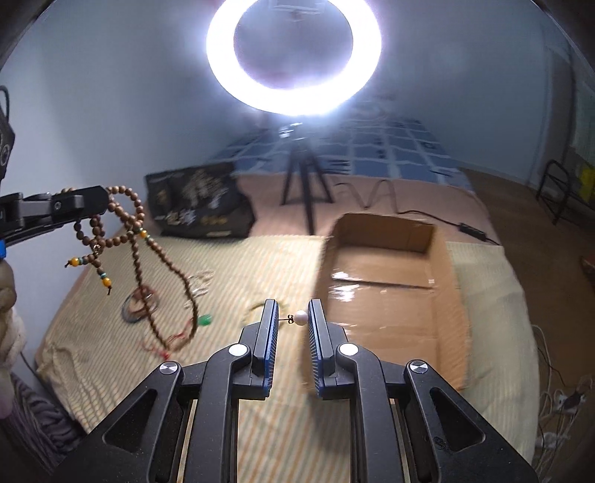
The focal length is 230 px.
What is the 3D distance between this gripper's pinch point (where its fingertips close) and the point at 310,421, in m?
0.167

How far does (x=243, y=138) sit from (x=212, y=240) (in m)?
0.831

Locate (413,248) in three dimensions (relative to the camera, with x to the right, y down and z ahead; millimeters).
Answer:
(199, 1, 342)

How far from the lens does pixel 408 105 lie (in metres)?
1.175

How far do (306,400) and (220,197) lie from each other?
347mm

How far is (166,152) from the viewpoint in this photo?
0.679m

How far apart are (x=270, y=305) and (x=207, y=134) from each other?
0.986 meters

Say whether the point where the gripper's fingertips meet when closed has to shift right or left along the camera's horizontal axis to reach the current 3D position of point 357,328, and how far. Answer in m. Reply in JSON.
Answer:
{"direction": "right", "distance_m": 0.080}

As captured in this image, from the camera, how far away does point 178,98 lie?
0.649 meters

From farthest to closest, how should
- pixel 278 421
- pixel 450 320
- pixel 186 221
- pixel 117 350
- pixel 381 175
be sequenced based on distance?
1. pixel 381 175
2. pixel 186 221
3. pixel 117 350
4. pixel 450 320
5. pixel 278 421

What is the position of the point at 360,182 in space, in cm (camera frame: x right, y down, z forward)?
(17.2, -16.5, 55.0)

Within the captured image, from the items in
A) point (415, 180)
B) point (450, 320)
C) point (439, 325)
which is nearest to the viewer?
point (450, 320)

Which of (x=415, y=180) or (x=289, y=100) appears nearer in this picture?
(x=289, y=100)

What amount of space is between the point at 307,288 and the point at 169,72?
2.852 feet

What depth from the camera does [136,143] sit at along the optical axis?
54.1 cm

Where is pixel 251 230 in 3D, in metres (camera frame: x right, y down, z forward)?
(-0.081, -0.032, 0.450)

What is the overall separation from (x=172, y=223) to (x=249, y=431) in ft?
1.346

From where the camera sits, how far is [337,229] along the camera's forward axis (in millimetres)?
347

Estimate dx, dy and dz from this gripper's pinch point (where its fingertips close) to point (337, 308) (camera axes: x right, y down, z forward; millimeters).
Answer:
(58, 44, 163)

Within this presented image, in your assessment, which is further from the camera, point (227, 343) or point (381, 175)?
point (381, 175)

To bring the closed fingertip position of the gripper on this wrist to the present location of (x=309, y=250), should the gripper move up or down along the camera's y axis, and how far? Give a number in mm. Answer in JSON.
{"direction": "up", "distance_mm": 31}

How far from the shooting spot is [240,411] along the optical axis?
209 mm

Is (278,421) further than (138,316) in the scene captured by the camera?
No

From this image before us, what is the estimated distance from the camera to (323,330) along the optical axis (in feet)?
0.285

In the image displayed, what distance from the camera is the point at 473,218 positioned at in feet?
1.326

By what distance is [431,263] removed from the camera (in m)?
0.312

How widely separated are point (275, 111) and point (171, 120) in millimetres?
578
